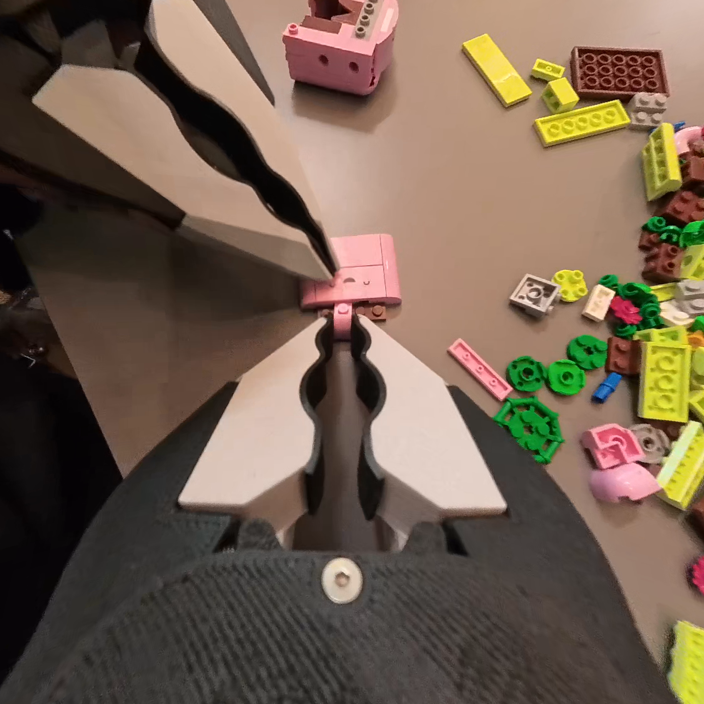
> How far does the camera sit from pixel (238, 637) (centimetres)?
4.4
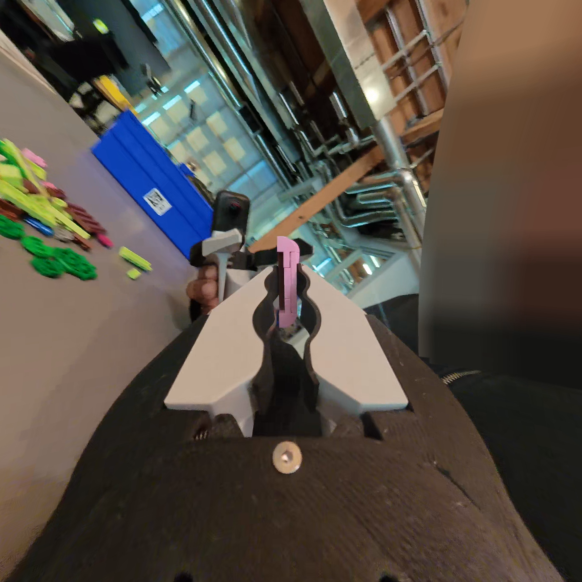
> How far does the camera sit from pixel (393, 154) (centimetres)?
260.5
